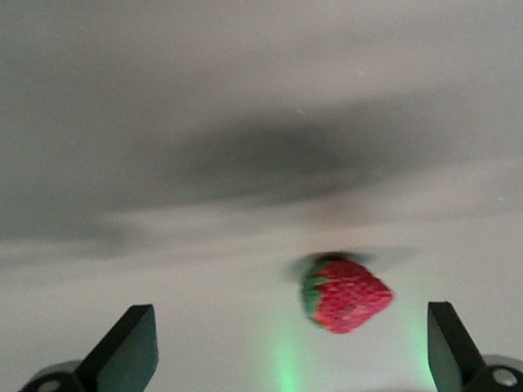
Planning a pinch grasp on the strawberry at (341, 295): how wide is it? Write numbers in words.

three centimetres

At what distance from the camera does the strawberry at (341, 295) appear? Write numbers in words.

twenty centimetres

